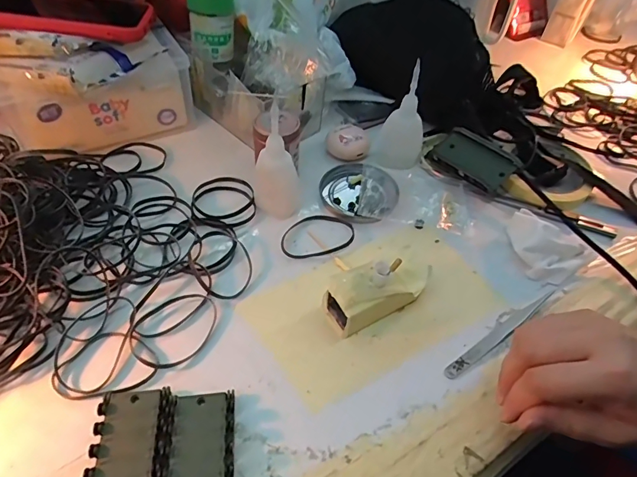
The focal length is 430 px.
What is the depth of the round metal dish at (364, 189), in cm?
44.6
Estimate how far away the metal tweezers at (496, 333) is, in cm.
35.3
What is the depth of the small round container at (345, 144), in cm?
48.2
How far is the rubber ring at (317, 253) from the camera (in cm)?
40.4
